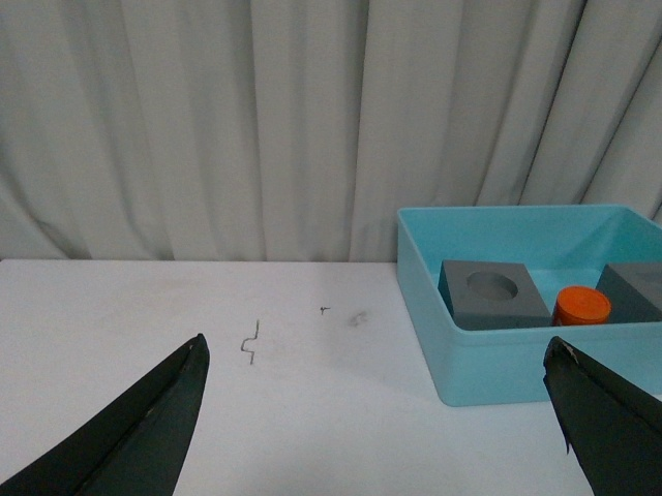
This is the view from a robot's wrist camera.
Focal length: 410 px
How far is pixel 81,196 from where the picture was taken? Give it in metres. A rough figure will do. ~0.53 metres
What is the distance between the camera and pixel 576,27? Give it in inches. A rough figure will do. ~17 inches
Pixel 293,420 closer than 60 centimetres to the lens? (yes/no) yes
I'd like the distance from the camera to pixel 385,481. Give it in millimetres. ~333 millimetres
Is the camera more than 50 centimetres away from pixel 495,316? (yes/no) no
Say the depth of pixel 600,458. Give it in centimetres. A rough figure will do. ~8 centimetres
